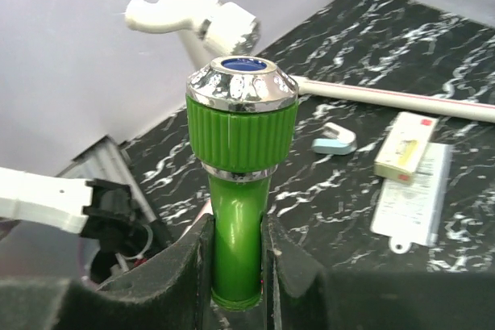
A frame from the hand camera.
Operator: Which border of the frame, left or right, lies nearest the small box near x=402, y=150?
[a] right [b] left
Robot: a
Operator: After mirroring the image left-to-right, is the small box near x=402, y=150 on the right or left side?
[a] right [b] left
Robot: b
